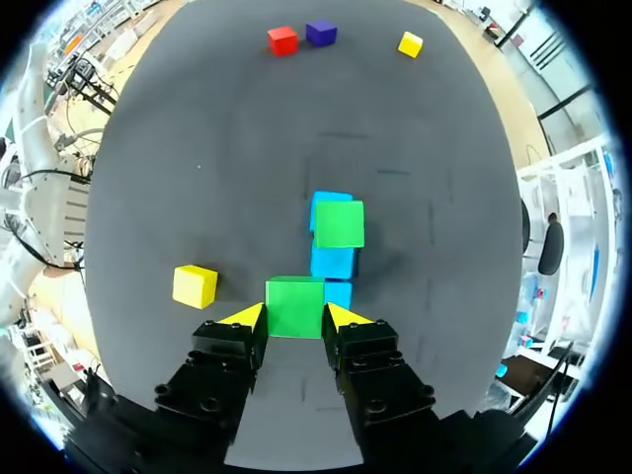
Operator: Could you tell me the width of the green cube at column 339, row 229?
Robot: about 0.031 m
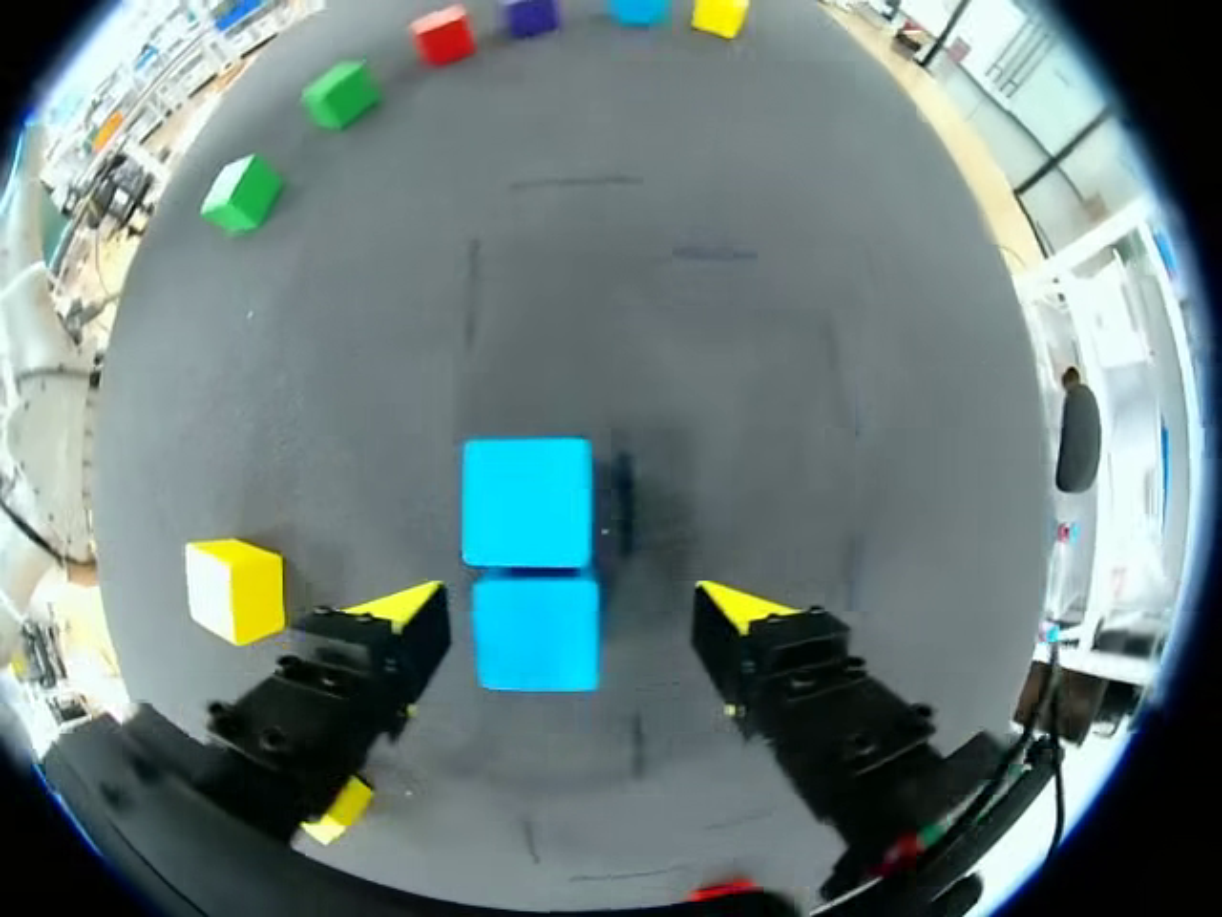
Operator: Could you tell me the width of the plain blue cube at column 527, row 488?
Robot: about 0.031 m
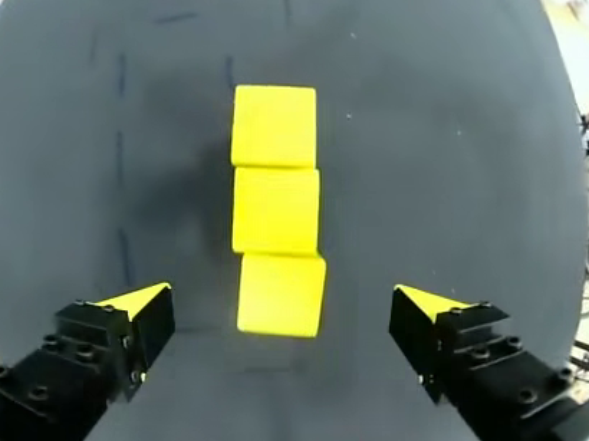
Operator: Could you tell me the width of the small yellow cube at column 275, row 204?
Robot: about 0.031 m
